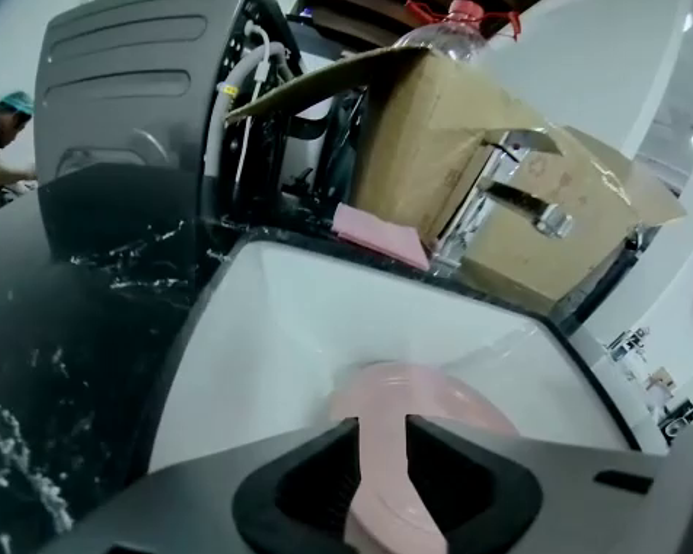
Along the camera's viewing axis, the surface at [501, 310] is 25.4 cm out.
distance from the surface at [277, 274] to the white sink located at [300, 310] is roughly 4.3 cm
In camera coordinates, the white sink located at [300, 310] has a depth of 21.8 cm.
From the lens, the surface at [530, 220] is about 14.9 cm away.
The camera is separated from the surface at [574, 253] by 31.2 cm.
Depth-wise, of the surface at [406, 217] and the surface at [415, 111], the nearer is the surface at [415, 111].
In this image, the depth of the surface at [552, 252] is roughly 31.7 cm.
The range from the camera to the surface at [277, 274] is 20.4 cm.
